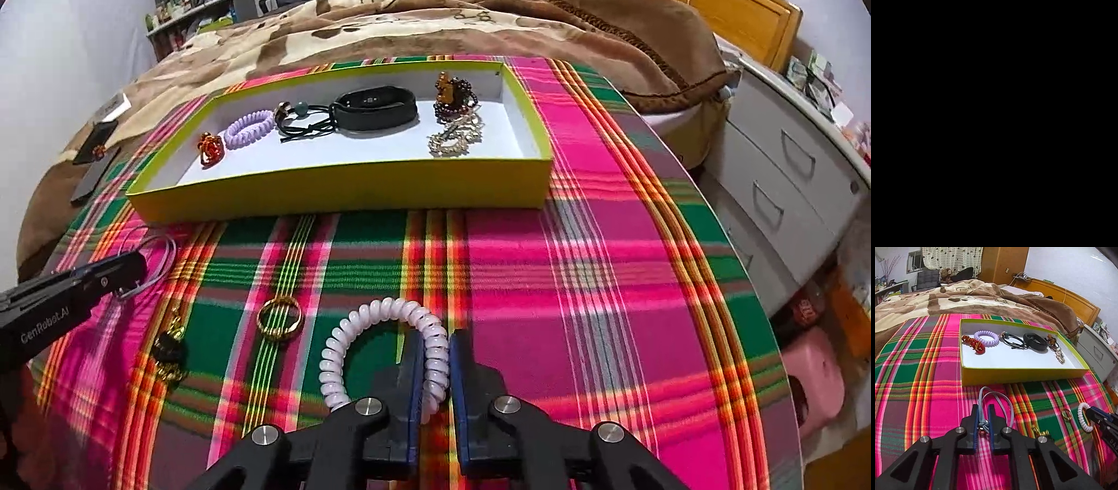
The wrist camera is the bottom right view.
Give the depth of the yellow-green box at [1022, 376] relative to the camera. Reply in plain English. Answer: From the viewpoint of this photo, the yellow-green box at [1022, 376] is 6.2 inches away.
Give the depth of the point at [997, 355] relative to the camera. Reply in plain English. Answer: From the viewpoint of this photo, the point at [997, 355] is 8.0 inches away.
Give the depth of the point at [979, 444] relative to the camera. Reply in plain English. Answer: From the viewpoint of this photo, the point at [979, 444] is 3.9 inches away.
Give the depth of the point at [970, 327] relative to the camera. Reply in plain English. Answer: From the viewpoint of this photo, the point at [970, 327] is 9.2 inches away.
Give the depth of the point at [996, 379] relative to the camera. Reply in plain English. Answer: From the viewpoint of this photo, the point at [996, 379] is 5.8 inches away.
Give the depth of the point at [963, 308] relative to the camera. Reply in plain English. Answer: From the viewpoint of this photo, the point at [963, 308] is 20.9 inches away.
